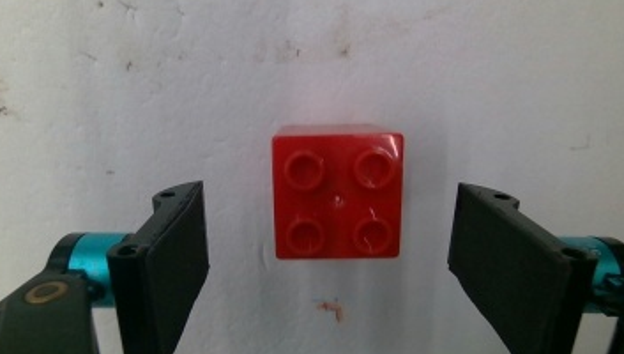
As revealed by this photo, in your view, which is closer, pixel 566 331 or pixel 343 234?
pixel 566 331

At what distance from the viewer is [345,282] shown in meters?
0.138

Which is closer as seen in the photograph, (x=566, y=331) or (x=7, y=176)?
(x=566, y=331)

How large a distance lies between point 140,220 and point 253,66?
0.219ft

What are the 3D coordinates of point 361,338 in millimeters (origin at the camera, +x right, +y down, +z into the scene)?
(18, 60, 141)

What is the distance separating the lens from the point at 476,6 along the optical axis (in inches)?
4.85

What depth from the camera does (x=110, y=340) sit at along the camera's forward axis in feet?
0.432

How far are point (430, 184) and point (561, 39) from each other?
6.0cm

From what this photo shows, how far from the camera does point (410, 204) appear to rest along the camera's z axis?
133 millimetres

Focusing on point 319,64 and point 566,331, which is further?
point 319,64

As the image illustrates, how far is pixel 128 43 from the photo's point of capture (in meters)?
0.123

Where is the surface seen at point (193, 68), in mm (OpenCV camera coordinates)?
(-39, -35, 124)

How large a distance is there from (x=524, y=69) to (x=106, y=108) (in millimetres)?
137

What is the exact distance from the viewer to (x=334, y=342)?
14.1 centimetres

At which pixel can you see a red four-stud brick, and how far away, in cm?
(338, 192), 9.4 cm

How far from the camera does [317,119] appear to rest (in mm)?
128

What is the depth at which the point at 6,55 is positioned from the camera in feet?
0.403

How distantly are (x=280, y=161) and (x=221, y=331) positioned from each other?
8.2 centimetres
